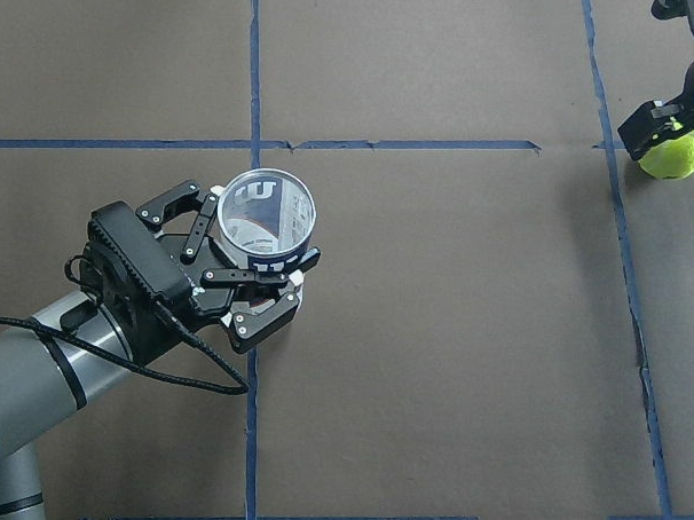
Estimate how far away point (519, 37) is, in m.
0.948
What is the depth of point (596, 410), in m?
0.796
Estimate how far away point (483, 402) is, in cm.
79.7
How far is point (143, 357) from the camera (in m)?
0.573
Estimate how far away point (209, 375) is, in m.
0.808
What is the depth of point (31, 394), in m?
0.530
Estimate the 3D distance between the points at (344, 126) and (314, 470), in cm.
37.5
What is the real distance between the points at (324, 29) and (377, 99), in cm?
11.1
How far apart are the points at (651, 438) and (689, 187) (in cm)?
28.5
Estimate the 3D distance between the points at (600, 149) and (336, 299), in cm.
34.9
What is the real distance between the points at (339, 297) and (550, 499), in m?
0.280
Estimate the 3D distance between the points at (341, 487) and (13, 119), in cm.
53.5
